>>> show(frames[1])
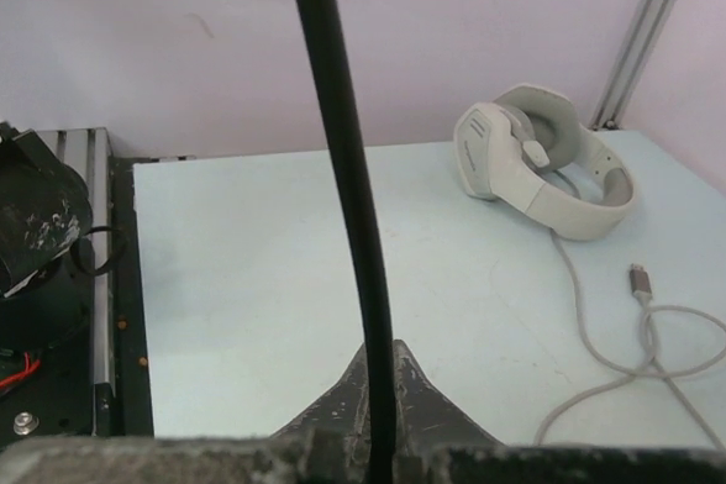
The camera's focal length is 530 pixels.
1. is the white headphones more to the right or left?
Right.
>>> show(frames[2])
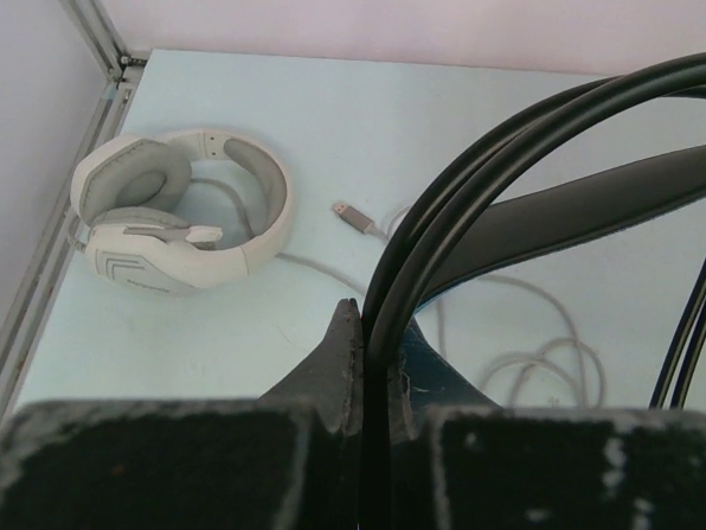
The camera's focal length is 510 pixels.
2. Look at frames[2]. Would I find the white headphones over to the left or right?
Left.
